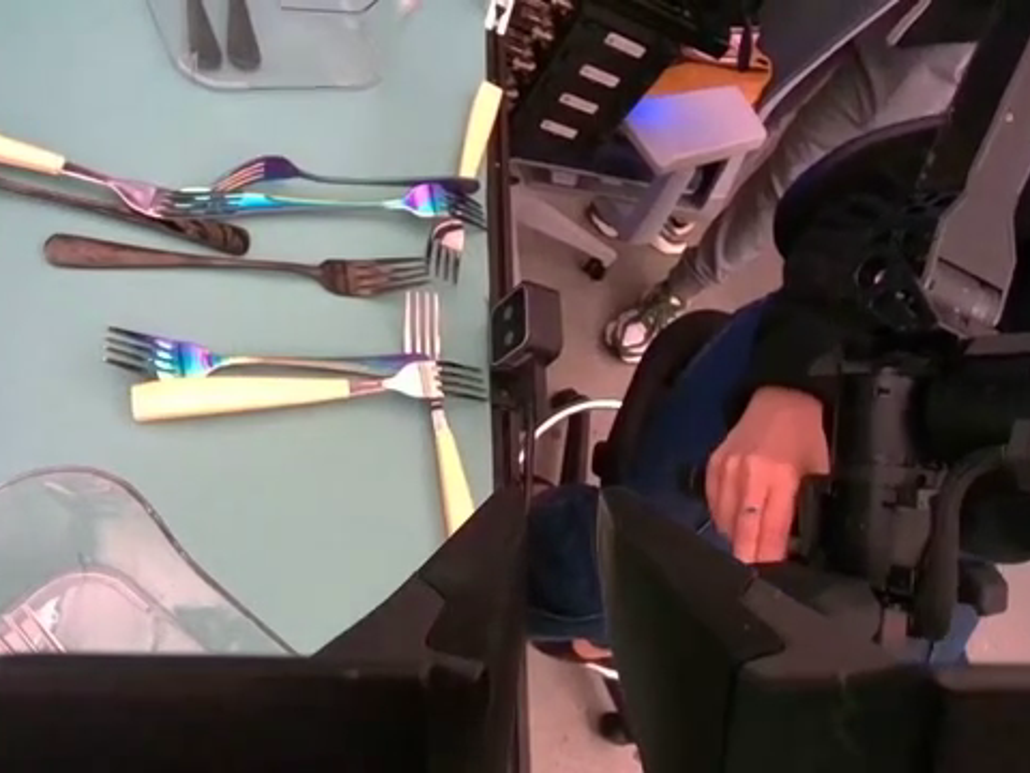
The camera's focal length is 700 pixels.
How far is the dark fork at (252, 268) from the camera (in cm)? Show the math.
Real span ≈ 21.2 cm
Opposite edges: (45, 254), (428, 280)
Span in pixels = sqrt((428 - 45)^2 + (280 - 254)^2) = 384 px
Depth = focal length * real span / span in pixels = 700 * 21.2 / 384 = 38.6 cm
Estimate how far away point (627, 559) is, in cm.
8.6
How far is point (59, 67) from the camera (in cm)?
40.0
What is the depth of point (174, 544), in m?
0.330
